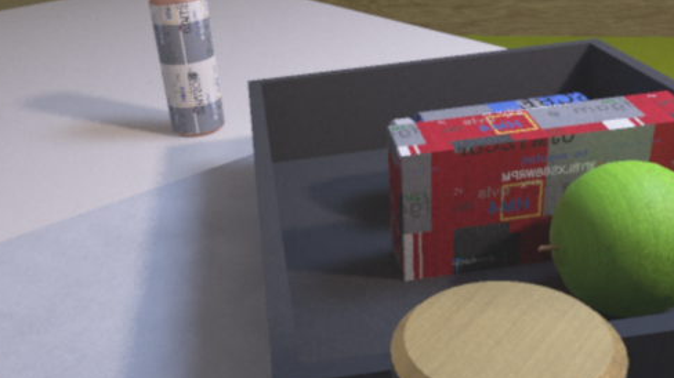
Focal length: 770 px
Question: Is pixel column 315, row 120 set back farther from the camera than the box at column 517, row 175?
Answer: Yes

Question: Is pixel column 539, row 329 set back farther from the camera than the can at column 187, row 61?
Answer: No

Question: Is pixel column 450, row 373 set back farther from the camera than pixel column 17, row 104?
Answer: No

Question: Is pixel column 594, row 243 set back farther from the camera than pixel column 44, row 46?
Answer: No

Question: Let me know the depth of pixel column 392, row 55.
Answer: 37.5 in from the camera.

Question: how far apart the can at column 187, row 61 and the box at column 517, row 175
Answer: My estimate is 14.8 in.

